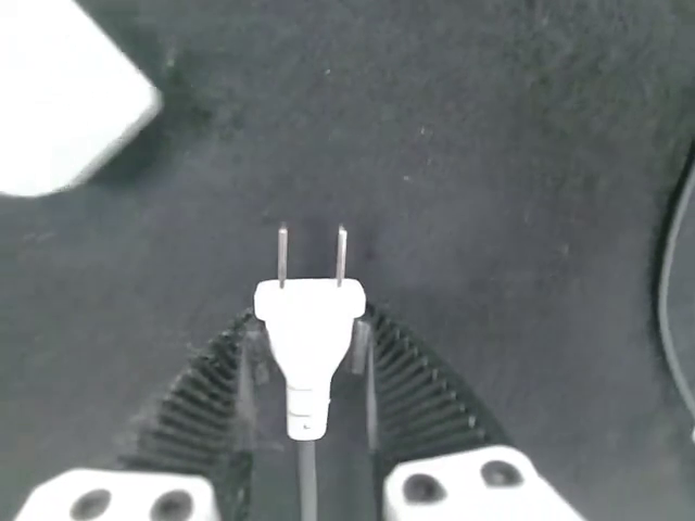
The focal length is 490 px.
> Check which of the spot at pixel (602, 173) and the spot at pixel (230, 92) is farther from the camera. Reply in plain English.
The spot at pixel (602, 173), I'd say.
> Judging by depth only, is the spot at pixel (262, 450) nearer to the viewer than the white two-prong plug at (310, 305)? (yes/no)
No.
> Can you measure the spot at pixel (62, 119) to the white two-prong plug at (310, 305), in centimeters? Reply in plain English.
Somewhere around 6.3 cm.
